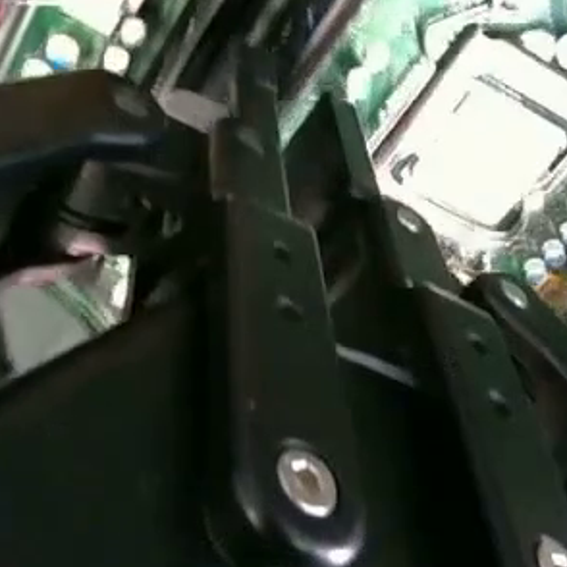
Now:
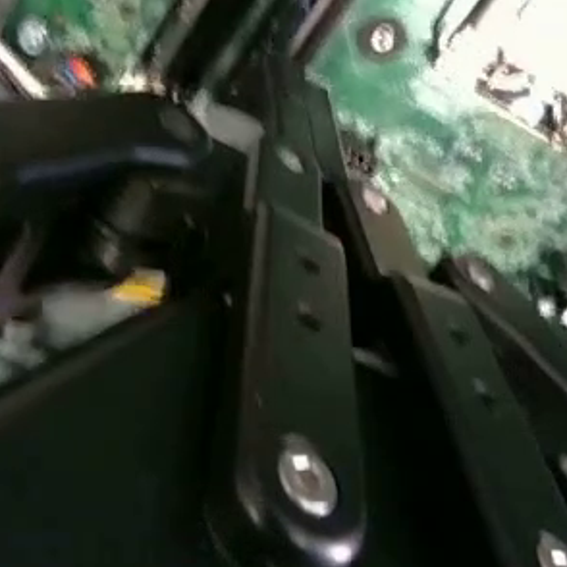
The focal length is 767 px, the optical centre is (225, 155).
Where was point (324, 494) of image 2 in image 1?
on the gripper
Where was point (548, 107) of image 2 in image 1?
hidden
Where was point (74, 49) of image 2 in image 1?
hidden
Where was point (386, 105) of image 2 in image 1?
hidden
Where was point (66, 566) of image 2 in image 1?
on the gripper
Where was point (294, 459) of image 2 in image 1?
on the gripper
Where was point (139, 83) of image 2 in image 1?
hidden
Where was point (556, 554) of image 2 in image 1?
on the gripper
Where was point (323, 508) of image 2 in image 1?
on the gripper
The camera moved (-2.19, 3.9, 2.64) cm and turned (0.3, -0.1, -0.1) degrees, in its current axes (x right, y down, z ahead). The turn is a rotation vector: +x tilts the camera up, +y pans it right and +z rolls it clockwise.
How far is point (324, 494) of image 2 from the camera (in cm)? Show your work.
In image 1: it moves with the camera, so can't triangulate
Depth by eye ≈ 6.4 cm
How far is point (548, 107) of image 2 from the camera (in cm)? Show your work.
In image 1: hidden, so can't triangulate
Depth by eye ≈ 18.9 cm
